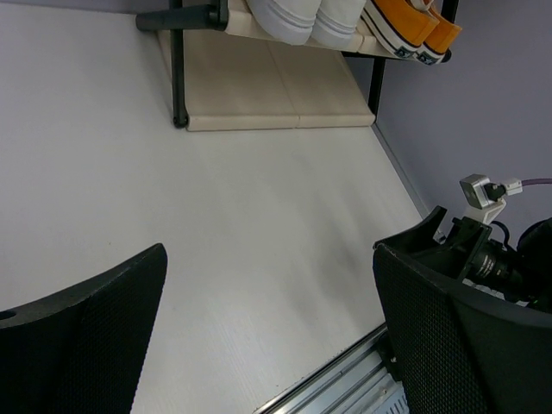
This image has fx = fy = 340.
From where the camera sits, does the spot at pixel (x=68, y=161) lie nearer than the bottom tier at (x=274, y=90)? yes
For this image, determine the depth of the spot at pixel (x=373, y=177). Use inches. 29.7 inches
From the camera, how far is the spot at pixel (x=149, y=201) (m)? 0.497 metres
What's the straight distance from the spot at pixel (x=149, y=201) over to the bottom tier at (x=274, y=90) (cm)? 34.3 centimetres
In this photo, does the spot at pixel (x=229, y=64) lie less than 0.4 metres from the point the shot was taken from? no
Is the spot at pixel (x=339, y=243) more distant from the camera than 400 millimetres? yes
